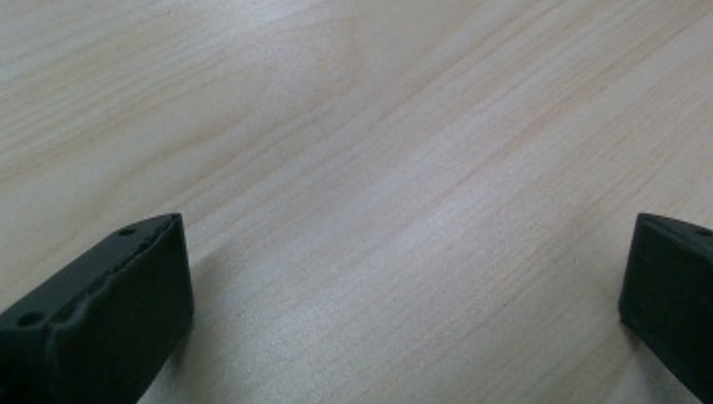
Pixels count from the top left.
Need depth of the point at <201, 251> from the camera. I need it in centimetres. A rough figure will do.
11cm, roughly.

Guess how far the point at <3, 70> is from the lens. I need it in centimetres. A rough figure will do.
Looks like 13cm.

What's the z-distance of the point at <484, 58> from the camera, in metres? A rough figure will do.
It's about 0.13m away.

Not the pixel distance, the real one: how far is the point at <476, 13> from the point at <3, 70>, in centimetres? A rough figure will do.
Roughly 15cm.

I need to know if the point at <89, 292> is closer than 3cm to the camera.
No

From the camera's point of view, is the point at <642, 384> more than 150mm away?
No

